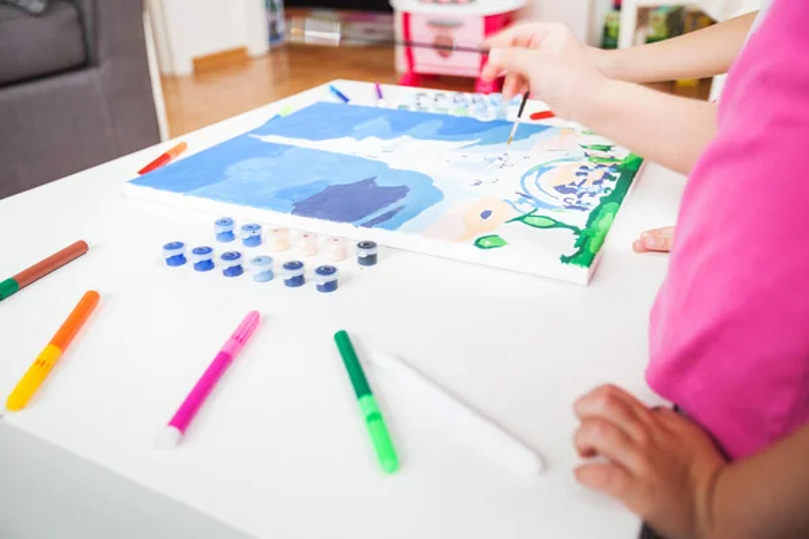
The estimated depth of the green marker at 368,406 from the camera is 28.8 in.
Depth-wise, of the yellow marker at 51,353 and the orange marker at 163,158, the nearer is the yellow marker.
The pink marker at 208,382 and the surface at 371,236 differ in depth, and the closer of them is the pink marker at 208,382.
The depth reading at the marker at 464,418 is 28.5 in.
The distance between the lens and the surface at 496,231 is 38.0 in.
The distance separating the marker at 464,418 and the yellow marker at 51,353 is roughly 12.6 in.
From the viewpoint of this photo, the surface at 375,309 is 34.0 in away.
